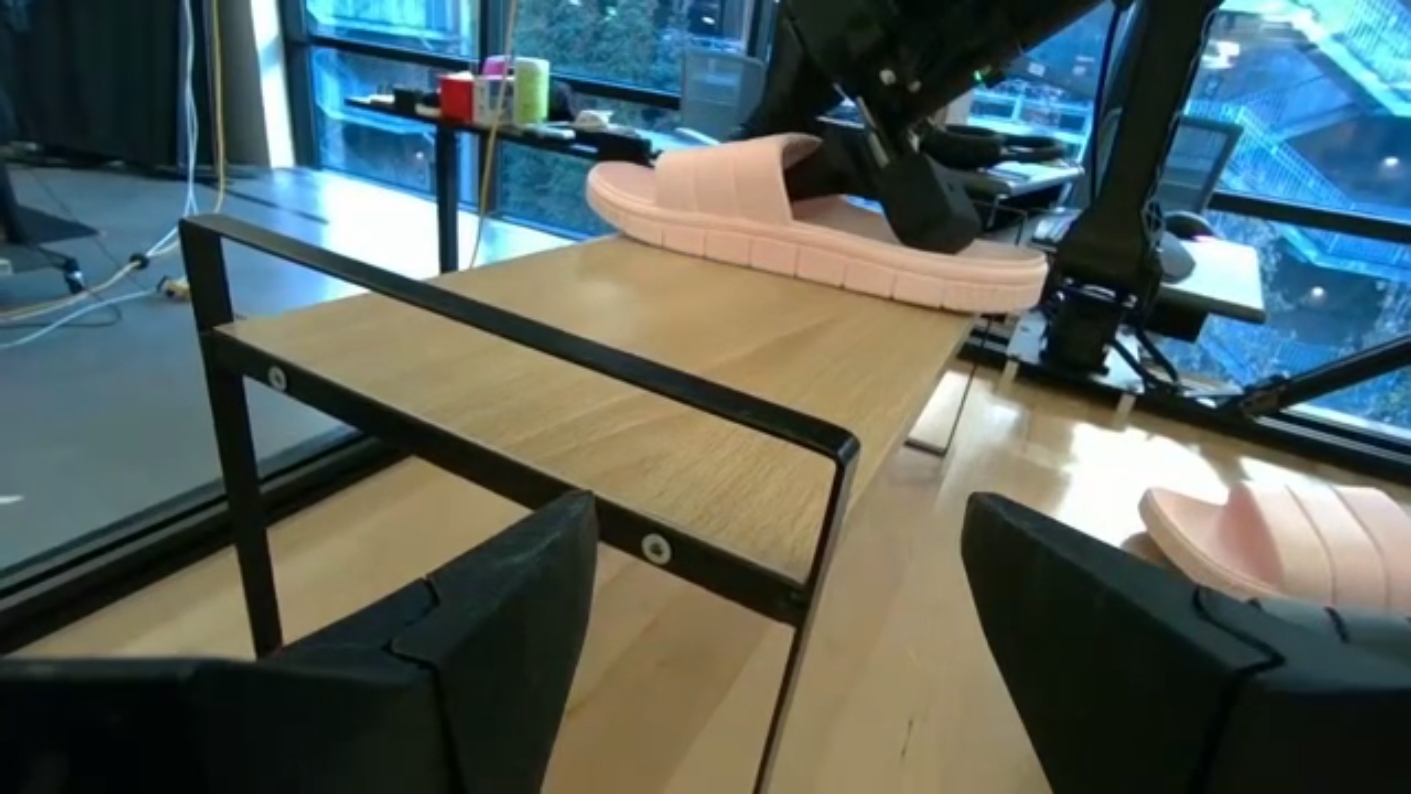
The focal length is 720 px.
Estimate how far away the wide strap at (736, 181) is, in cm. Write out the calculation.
Real size ≈ 3.9 cm
Edges: (736, 142), (736, 217)
Apparent size = 217 - 142 = 75 px
Distance = focal length * real size / apparent size = 720 * 3.9 / 75 = 37.4 cm
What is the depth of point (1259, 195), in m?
2.682
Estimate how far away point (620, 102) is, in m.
3.405
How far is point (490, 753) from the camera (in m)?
0.068
